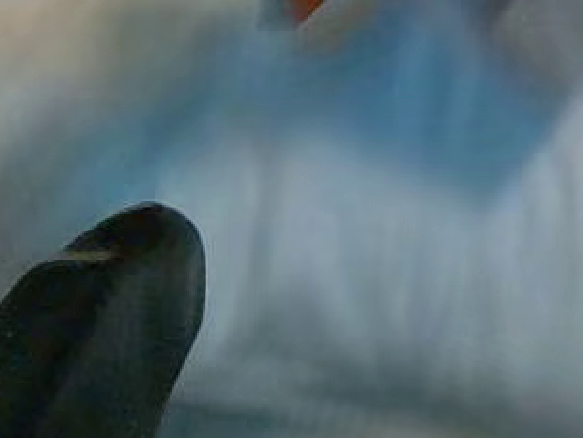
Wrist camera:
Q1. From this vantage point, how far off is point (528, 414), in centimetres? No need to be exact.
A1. Around 25 cm

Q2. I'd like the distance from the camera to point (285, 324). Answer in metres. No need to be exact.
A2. Around 0.28 m

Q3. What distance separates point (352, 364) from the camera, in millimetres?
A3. Around 276 mm

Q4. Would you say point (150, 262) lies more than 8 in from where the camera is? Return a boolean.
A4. False

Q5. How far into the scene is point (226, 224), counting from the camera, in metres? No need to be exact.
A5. Around 0.29 m

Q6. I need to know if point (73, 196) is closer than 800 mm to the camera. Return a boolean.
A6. True

